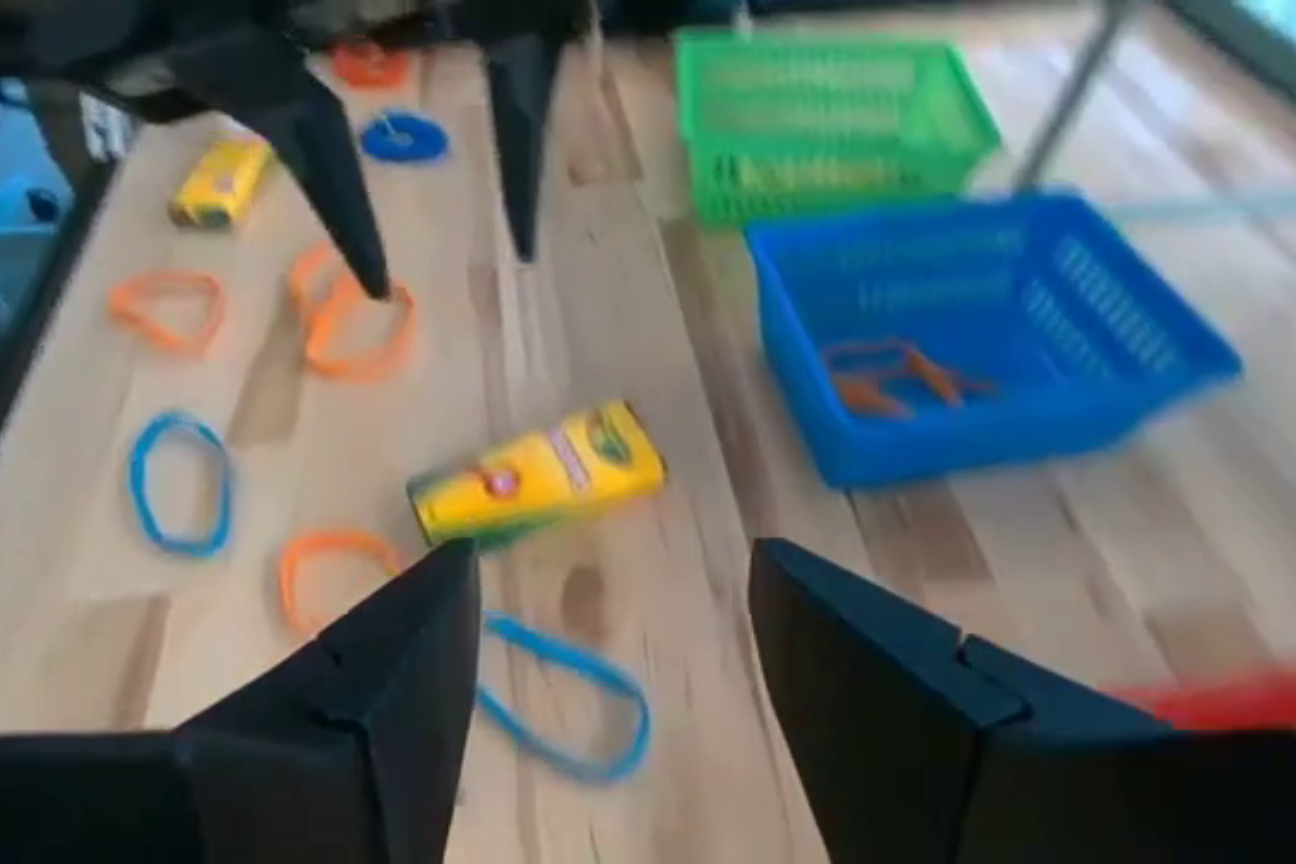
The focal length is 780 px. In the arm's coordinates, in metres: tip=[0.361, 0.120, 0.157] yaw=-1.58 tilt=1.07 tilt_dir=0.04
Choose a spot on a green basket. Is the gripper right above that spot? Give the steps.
Green basket: pixel (841, 106)
Spot straight below the gripper: (637, 846)
Gap right in the picture ≈ 0.146 m
Gap up in the picture ≈ 0.386 m
Picture right, in the arm's axes = (cos(yaw), sin(yaw)) = (cos(-1.58), sin(-1.58)) = (-0.009, -1.000)
Picture up, in the arm's axes = (-sin(yaw), cos(yaw)) = (1.000, -0.009)
Move = gap right × picture right + gap up × picture up = 0.146 × (-0.009, -1.000) + 0.386 × (1.000, -0.009) = (0.385, -0.149) m
Target = tip + move = (0.361, 0.120) + (0.385, -0.149) = (0.746, -0.029) m
Distance to move = √(0.385² + (-0.149)²) = 0.413 m
Lined up (within 0.02 m)? 0.413 ≥ 0.02, so no
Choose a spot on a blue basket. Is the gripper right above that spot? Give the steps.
Blue basket: pixel (1006, 284)
Spot straight below the gripper: (637, 846)
Gap right in the picture ≈ 0.190 m
Gap up in the picture ≈ 0.233 m
Picture right, in the arm's axes = (cos(yaw), sin(yaw)) = (cos(-1.58), sin(-1.58)) = (-0.009, -1.000)
Picture up, in the arm's axes = (-sin(yaw), cos(yaw)) = (1.000, -0.009)
Move = gap right × picture right + gap up × picture up = 0.190 × (-0.009, -1.000) + 0.233 × (1.000, -0.009) = (0.231, -0.192) m
Target = tip + move = (0.361, 0.120) + (0.231, -0.192) = (0.592, -0.072) m
Distance to move = √(0.231² + (-0.192)²) = 0.300 m
Lined up (within 0.02 m)? 0.300 ≥ 0.02, so no
